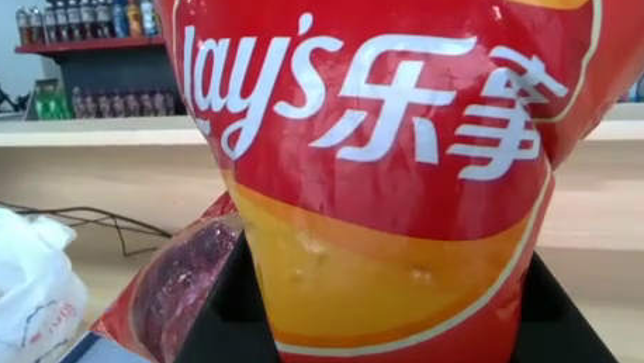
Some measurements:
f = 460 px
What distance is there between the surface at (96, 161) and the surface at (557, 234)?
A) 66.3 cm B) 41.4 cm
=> A) 66.3 cm
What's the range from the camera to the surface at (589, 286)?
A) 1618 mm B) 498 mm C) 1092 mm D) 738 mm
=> B) 498 mm
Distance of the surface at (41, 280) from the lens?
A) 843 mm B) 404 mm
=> B) 404 mm
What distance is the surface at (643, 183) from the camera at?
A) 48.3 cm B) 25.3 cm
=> A) 48.3 cm
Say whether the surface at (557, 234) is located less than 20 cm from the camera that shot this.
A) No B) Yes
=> A) No
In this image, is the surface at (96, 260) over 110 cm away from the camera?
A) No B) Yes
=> A) No
